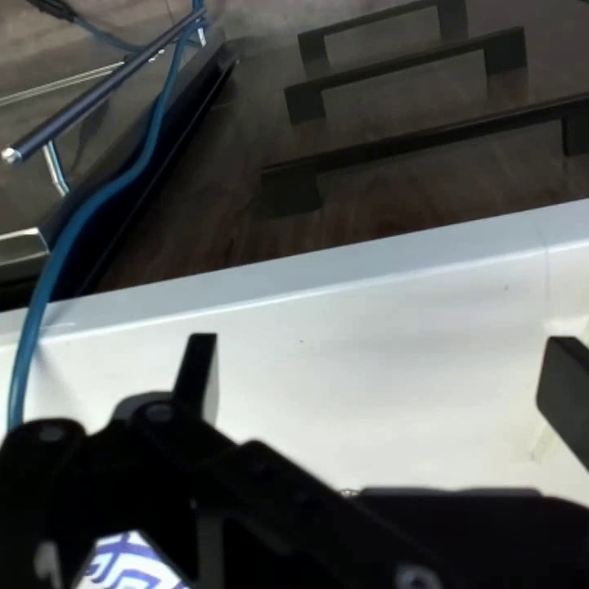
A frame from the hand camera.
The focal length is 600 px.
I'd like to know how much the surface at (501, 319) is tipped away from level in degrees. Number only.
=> 0
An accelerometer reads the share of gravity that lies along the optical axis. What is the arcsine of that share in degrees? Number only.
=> 57
